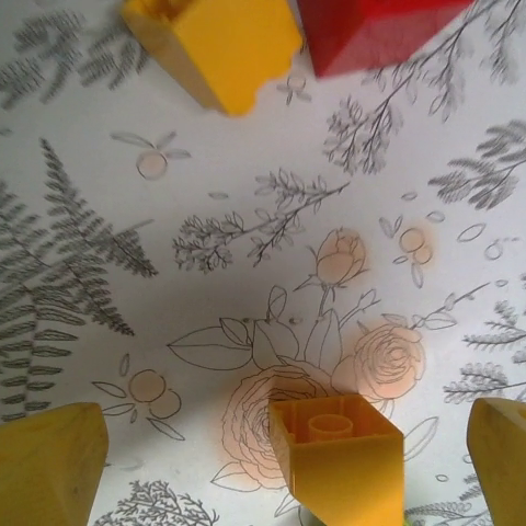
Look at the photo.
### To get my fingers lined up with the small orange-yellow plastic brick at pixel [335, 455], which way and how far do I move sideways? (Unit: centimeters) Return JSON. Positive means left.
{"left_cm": -1.3}

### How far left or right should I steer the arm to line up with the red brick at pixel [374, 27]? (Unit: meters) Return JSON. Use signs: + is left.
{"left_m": -0.022}

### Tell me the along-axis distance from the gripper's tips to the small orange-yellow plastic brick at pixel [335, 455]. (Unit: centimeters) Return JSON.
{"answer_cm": 0.7}

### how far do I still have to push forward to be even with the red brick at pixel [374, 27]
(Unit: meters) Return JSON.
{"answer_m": 0.051}

